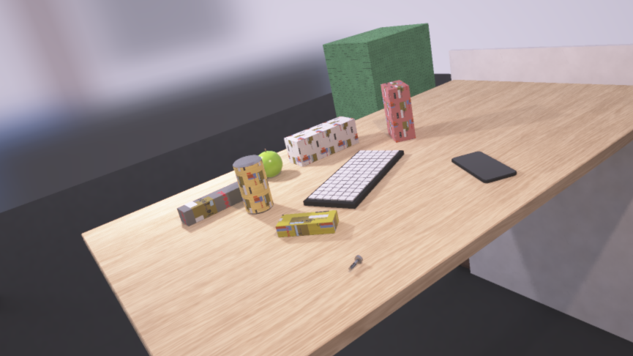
How distant is the box at 321,141 from the can at 253,184? Reply in plain English.
Close to 1.1 feet.
Kindly provide the distance between point 333,181 and point 268,206. Reply in plain English.
The distance is about 0.5 feet.
Is the can at 253,184 less than 5.6 feet from the camera? Return a boolean.
True
Please compute the straight-line distance between point 531,58 and point 313,197. Reply in plain English.
That's roughly 3.3 feet.
The box at 321,141 is how far from the camera? Reply in plain English.
Roughly 4.3 feet from the viewpoint.
